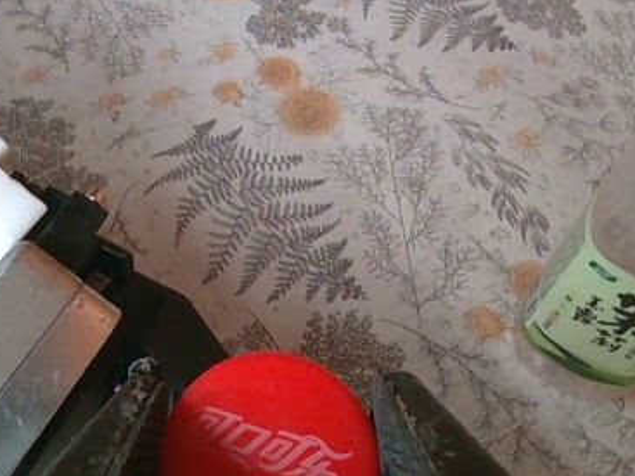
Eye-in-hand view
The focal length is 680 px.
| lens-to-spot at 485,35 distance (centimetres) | 49.3 |
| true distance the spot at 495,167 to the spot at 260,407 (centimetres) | 36.8 |
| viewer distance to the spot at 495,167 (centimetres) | 43.1 |
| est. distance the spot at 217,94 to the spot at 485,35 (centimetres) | 20.1 |
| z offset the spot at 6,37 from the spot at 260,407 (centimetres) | 37.5 |
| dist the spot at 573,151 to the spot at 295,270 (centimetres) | 19.9 |
